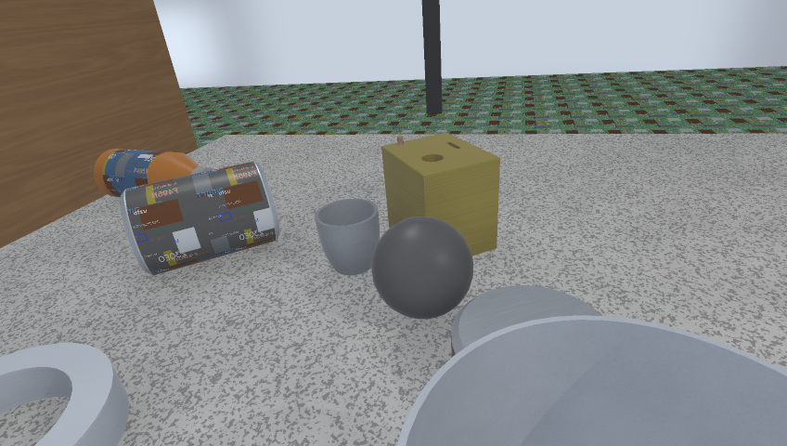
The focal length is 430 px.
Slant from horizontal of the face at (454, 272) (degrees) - 70°
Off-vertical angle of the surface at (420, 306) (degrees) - 11°
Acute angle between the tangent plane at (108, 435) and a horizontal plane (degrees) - 90°
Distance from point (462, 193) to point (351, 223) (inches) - 3.9in
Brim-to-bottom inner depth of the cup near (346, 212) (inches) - 1.6in
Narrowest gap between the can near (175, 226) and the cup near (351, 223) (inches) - 1.8in
